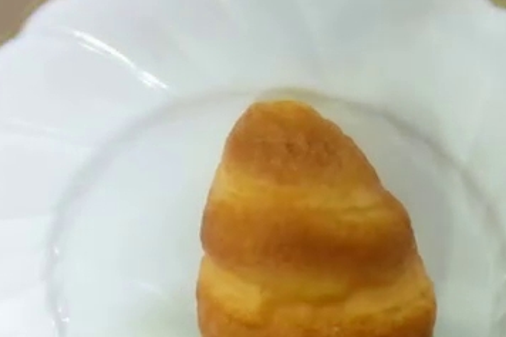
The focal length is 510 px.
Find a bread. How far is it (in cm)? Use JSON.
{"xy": [316, 295], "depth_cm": 10.0}
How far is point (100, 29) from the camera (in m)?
0.108
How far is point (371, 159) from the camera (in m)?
0.124
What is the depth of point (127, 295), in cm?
14.6
